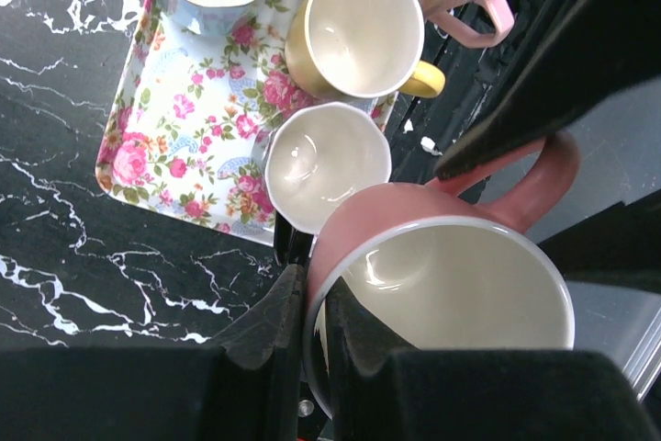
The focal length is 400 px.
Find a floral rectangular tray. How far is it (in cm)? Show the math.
Position in the image: (207, 91)
Edge pixels: (179, 218), (237, 29)
Span in the image = √((237 − 179)² + (218 − 29)²) = 198 px
Actual span ≈ 16.0 cm
Depth = focal length × actual span / span in the image = 400 × 16.0 / 198 = 32.3 cm
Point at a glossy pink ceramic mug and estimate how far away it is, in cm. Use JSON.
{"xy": [442, 268], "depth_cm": 17.7}
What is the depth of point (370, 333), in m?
0.08
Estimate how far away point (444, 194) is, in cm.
13.3
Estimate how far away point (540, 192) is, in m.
0.12
